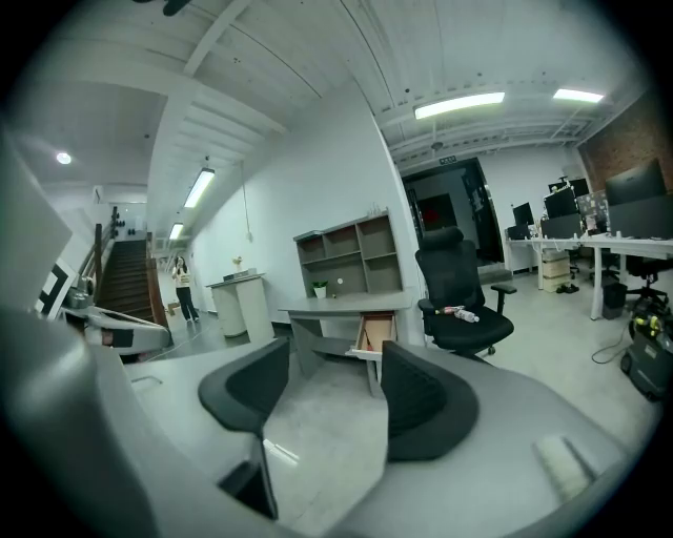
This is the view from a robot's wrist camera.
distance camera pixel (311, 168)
55.9 in

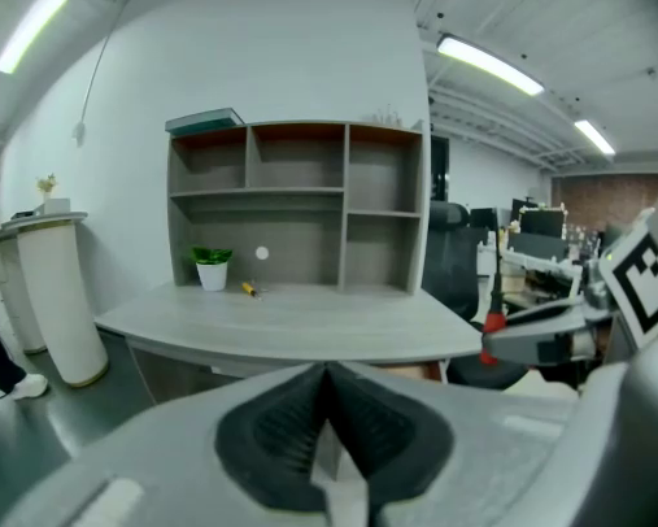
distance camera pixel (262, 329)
16.0 in

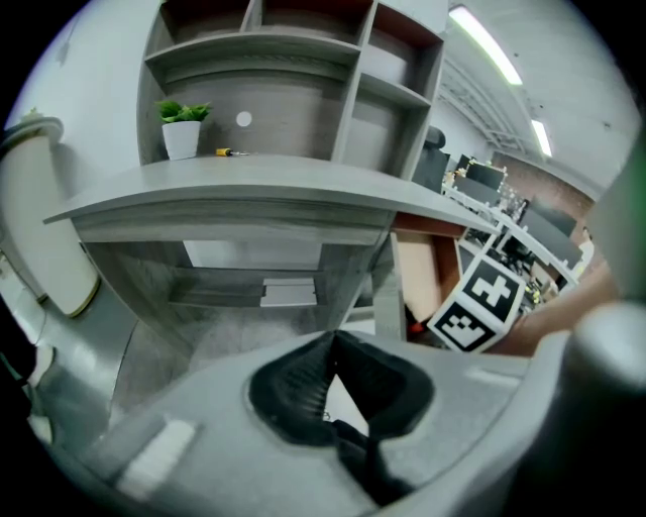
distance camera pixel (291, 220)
6.7 in

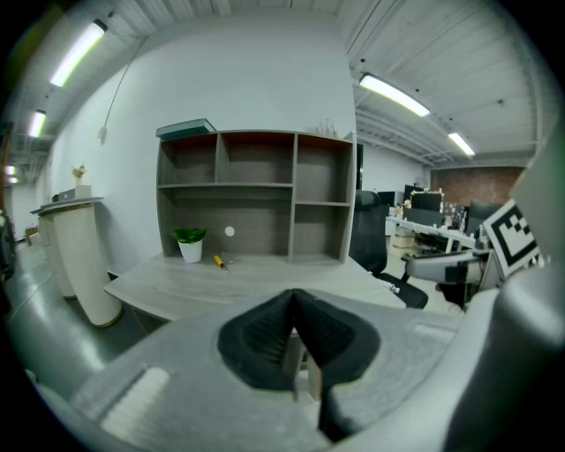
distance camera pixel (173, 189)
21.2 in

